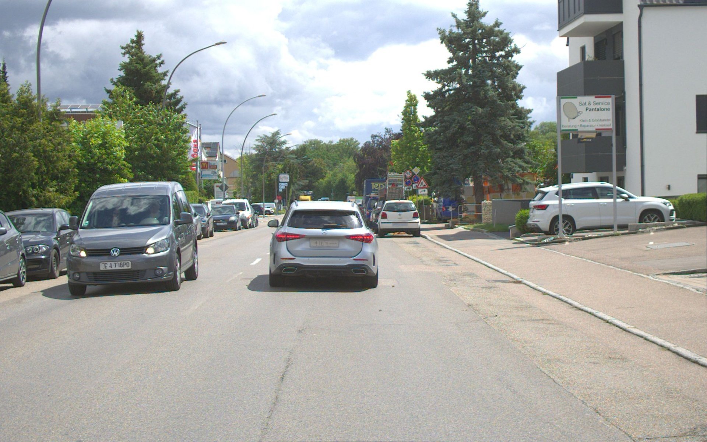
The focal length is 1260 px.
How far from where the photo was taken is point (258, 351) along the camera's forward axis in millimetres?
12496

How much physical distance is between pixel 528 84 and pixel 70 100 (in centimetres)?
2915

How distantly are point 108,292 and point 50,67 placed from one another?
20.9 metres

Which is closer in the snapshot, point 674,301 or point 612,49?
point 674,301

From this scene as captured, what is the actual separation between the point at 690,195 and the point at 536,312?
2894cm

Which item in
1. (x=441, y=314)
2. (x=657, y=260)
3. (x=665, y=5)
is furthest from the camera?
(x=665, y=5)

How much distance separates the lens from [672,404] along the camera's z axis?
31.2 ft

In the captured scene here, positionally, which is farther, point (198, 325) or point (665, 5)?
point (665, 5)

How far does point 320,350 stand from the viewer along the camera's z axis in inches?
494

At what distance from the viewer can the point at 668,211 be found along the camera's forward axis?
3730cm

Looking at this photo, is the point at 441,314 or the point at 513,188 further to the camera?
the point at 513,188

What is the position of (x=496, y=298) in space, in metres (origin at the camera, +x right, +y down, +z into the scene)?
(2.19, 1.23, 19.05)

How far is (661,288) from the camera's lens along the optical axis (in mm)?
19744

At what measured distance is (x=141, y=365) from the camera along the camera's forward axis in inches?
442

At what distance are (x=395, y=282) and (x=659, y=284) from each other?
4685 millimetres

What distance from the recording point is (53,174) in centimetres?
3926

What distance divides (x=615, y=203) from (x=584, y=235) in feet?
5.03

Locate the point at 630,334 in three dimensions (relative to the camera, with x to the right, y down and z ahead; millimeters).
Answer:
(3159, 1330, 14278)

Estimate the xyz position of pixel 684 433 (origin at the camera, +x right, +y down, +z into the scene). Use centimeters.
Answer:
(217, 140, 820)

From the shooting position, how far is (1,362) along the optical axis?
1168 cm

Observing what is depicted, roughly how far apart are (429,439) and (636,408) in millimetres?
1967

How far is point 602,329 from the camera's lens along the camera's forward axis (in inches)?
581

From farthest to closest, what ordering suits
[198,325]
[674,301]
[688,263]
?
[688,263]
[674,301]
[198,325]
